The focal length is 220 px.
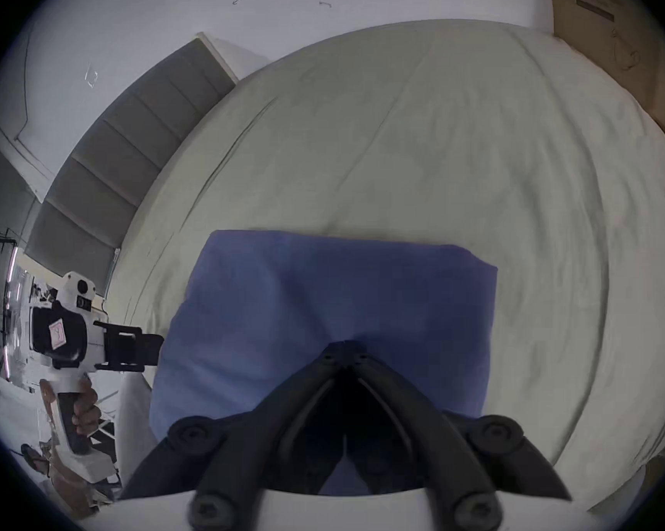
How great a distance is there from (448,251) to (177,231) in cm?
36.1

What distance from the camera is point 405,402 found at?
62mm

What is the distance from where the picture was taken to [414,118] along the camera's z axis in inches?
7.17

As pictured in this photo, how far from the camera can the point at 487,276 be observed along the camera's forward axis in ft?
0.35

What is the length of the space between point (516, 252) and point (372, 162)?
0.14 meters

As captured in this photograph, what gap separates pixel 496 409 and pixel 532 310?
61mm

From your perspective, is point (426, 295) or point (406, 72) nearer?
point (426, 295)

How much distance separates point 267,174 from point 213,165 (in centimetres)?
17.7

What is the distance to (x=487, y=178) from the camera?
5.13 inches

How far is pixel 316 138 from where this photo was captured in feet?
0.75

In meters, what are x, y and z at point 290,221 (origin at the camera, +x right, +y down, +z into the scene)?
(-0.038, -0.039, 0.190)

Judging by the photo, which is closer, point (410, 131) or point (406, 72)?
point (410, 131)

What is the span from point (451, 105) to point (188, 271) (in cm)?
35.8

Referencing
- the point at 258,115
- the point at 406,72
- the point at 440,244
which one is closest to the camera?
the point at 440,244

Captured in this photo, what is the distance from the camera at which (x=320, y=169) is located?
202 millimetres

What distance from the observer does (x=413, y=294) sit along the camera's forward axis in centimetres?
11.7

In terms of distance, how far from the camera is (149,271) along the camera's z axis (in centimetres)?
29.2

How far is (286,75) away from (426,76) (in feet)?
1.40

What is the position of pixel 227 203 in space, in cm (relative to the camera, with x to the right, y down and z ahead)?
(-13.2, -7.6, 24.8)

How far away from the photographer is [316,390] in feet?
0.23

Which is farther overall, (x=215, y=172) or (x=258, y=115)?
(x=258, y=115)

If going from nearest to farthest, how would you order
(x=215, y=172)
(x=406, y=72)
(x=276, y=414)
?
1. (x=276, y=414)
2. (x=406, y=72)
3. (x=215, y=172)

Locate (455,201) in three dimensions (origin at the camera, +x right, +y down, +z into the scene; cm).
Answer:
(8.7, -4.5, 13.6)
